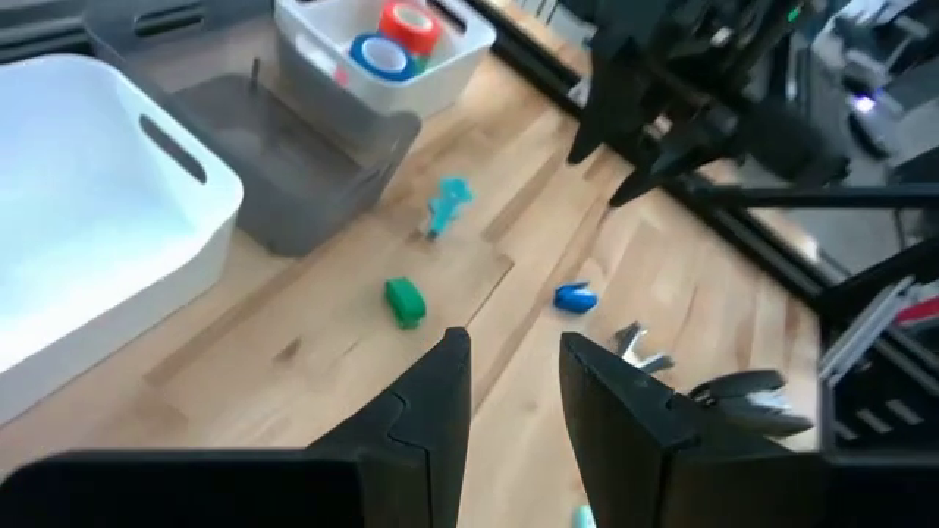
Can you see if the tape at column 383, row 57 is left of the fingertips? yes
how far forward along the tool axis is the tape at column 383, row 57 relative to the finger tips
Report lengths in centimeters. 39.7 cm
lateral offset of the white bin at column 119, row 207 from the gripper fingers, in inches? left by 10.6 in
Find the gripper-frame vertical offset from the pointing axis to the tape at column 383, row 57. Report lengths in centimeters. up by 9.0 cm
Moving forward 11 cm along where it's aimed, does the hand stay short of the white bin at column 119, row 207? yes
